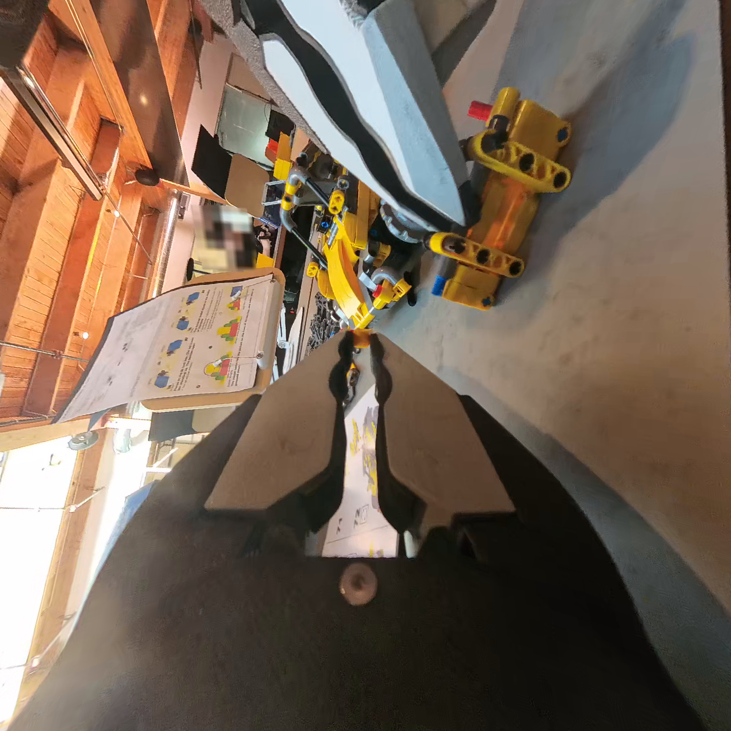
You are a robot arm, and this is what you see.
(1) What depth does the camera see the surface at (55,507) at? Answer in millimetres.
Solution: 4840 millimetres
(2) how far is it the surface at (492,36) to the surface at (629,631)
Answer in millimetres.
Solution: 261 millimetres
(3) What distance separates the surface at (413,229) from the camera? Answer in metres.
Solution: 0.181 metres
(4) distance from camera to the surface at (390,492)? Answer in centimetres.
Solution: 7.2 centimetres
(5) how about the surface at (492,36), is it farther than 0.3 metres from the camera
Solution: no
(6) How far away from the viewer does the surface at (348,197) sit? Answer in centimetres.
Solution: 20.5 centimetres
